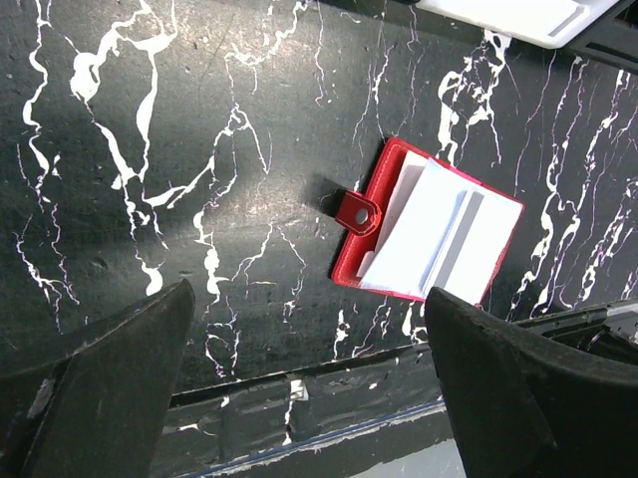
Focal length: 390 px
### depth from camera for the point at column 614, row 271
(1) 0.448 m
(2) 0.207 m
1

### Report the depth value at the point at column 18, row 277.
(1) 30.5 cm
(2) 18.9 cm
2

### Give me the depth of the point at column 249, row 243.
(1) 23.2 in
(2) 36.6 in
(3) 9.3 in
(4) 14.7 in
3

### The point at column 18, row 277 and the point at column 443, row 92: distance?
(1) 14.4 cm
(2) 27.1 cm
2

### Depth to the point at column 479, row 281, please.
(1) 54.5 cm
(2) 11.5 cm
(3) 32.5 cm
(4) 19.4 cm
3

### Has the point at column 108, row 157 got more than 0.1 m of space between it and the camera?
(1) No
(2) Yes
2

